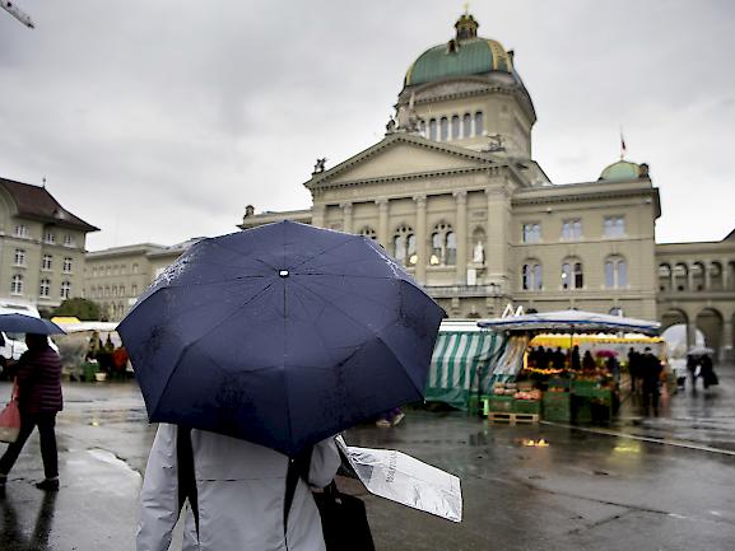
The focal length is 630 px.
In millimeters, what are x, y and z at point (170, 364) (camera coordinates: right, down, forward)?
(-854, 385, 2723)

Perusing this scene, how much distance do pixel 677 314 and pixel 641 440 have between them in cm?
6104

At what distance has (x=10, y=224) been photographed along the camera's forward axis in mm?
56478

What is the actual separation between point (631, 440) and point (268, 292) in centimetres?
1118

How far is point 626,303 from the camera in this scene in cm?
4770

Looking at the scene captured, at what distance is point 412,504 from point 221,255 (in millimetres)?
1575

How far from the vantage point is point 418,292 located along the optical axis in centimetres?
323

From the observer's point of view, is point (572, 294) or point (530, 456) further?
point (572, 294)

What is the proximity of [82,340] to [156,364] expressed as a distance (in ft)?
93.5

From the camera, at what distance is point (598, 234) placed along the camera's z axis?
49029mm

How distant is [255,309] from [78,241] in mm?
66766

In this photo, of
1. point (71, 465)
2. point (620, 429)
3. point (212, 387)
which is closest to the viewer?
point (212, 387)

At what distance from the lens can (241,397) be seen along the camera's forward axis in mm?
2627

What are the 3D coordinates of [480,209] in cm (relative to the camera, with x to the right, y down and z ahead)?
(901, -527, 4987)

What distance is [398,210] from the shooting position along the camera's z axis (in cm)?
5304

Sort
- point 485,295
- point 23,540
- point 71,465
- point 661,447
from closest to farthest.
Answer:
point 23,540 < point 71,465 < point 661,447 < point 485,295

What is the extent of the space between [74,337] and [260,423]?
29301 millimetres

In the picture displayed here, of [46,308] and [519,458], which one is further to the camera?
[46,308]

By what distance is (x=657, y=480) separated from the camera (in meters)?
8.39

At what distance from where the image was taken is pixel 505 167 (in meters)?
48.6

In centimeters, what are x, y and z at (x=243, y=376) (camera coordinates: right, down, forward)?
(-52, 42, 264)

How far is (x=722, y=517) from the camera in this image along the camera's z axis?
6.58 metres

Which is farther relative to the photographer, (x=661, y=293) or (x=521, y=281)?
(x=661, y=293)
